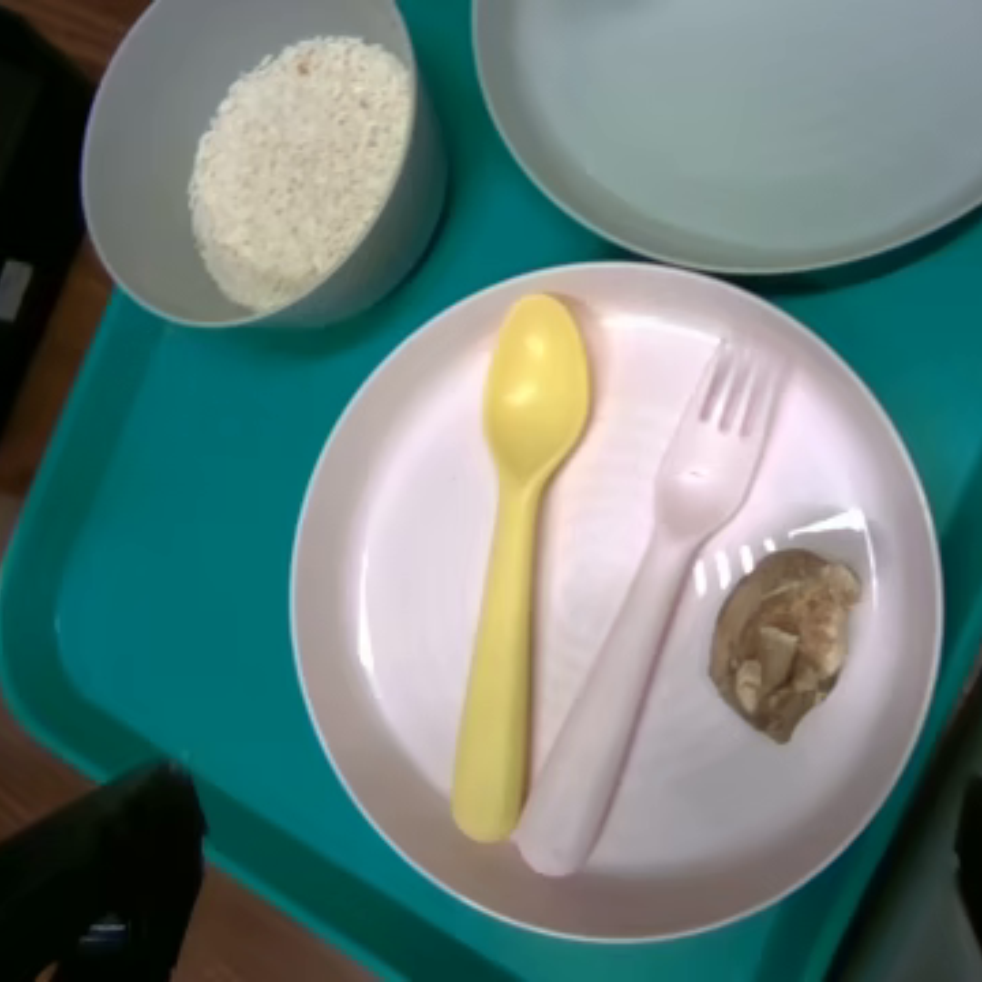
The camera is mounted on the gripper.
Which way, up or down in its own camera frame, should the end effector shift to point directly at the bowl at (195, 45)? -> Go up.
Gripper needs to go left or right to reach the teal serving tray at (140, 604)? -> Left, I think.
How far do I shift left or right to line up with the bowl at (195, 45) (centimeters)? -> Something like 12.9 cm left.
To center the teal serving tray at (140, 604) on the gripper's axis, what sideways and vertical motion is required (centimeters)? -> Shift 15.8 cm left and 9.9 cm down.
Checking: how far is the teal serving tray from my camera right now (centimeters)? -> The depth is 31.6 cm.
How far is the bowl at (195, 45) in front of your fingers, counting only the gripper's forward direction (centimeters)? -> About 25.3 cm, forward only.
